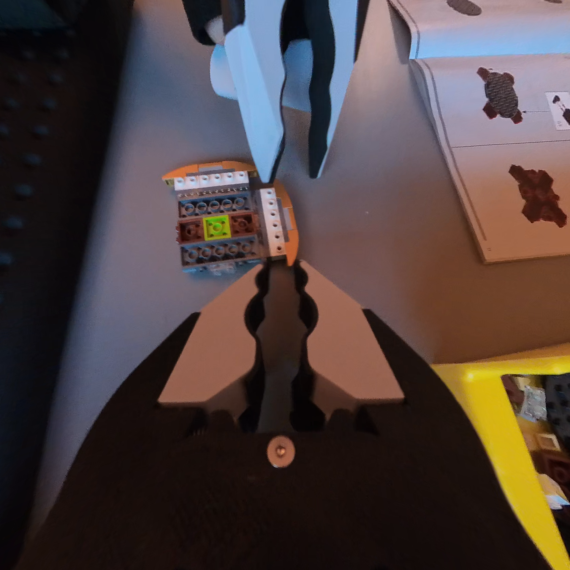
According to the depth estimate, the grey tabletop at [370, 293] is 15.6cm from the camera.
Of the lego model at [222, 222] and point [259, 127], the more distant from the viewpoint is the lego model at [222, 222].
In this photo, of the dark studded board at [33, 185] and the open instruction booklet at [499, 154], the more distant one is the open instruction booklet.
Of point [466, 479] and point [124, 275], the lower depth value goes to point [466, 479].
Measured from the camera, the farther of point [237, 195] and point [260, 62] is point [237, 195].
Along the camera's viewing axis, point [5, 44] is 16.6cm out.
